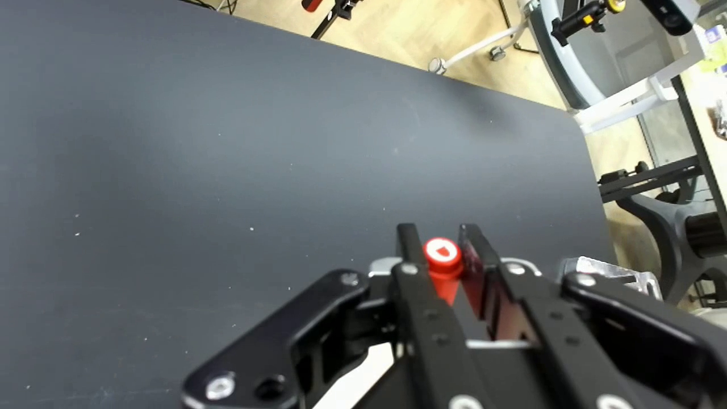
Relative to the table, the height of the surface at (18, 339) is 0.0 cm.
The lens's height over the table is 33.6 cm.
